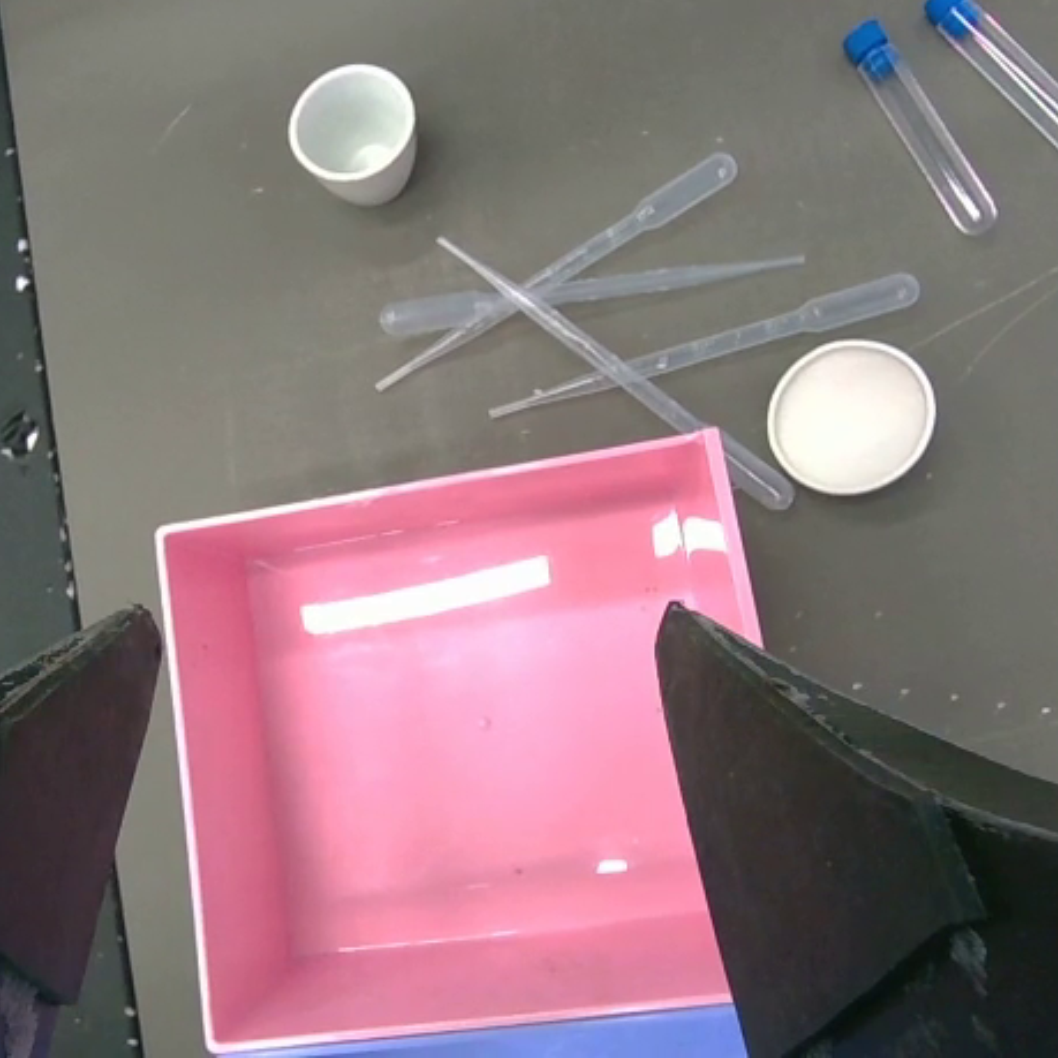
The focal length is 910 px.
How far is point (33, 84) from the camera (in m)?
0.392
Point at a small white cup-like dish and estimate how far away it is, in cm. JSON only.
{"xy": [353, 123], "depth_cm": 34.0}
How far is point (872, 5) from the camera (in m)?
0.337
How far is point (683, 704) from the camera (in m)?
0.137
